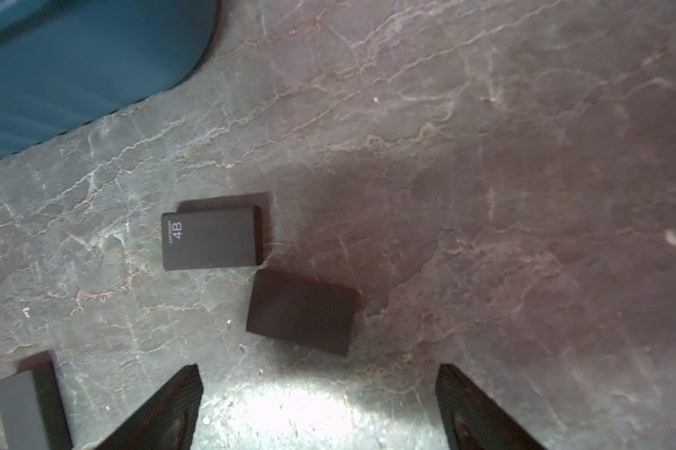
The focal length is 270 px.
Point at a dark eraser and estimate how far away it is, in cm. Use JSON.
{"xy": [216, 237], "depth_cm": 11.7}
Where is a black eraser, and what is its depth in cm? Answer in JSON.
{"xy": [29, 400], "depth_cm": 12.9}
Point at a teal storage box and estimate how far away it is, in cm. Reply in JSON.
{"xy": [47, 63], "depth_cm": 8.8}
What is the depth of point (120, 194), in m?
0.136
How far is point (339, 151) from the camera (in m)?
0.119
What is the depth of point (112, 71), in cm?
10.2
